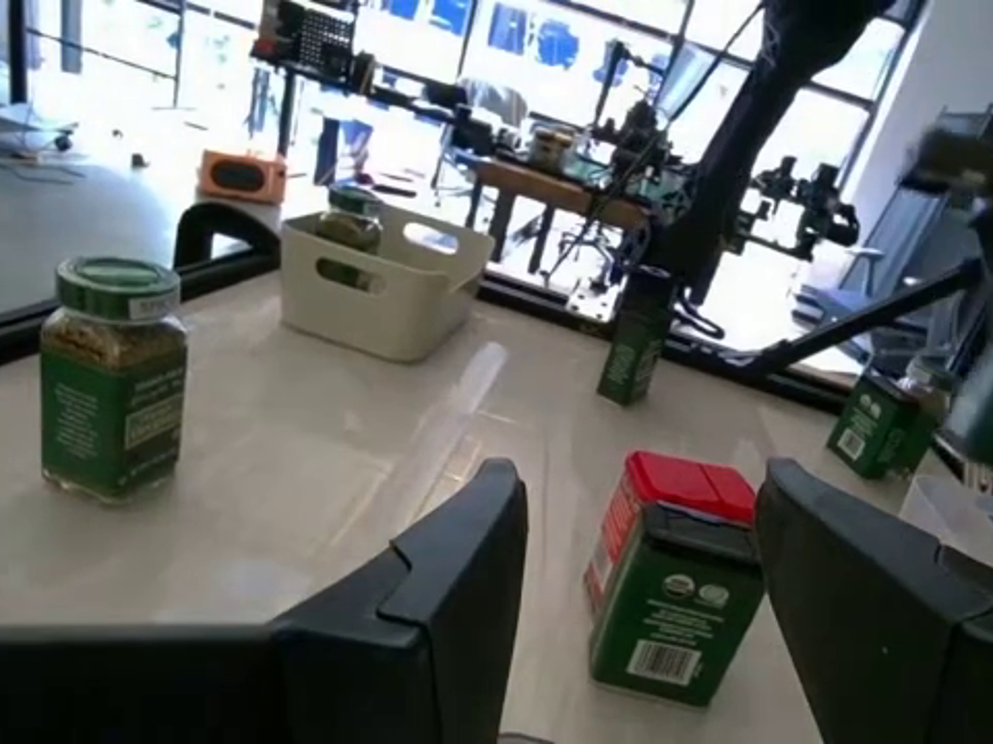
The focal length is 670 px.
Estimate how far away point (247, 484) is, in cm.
40.6
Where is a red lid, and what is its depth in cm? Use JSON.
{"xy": [702, 486], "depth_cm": 32.7}
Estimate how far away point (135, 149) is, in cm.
399.9
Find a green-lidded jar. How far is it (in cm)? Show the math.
Pixel: (112, 350)
Edge pixels: (113, 259), (113, 503)
Size in the image = 503 − 259 = 244 px
True size ≈ 12.7 cm
Distance = focal length × true size ÷ size in the image = 670 × 12.7 ÷ 244 = 34.9 cm
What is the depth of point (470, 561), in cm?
7.1
